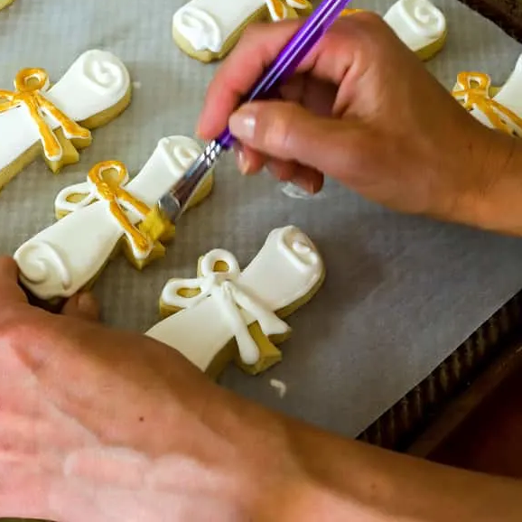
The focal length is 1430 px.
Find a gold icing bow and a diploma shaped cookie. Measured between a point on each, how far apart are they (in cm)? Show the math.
Gold icing bow: at (35, 109), depth ≈ 62.7 cm
Diploma shaped cookie: at (103, 221), depth ≈ 59.7 cm
Gap across the image ≈ 5.6 cm
Depth gap = 62.7 − 59.7 = 3.0 cm
Straight-line distance = √(gap across the image² + depth gap²) = √(5.6² + 3.0²) = 6.4 cm
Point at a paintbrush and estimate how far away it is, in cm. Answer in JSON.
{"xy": [273, 79], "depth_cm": 56.2}
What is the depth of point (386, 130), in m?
0.553
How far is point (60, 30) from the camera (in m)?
0.674
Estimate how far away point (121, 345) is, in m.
0.512
